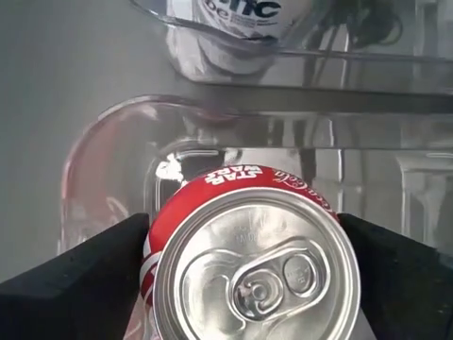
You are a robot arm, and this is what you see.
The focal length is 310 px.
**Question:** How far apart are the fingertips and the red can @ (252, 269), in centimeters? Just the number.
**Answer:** 3.3

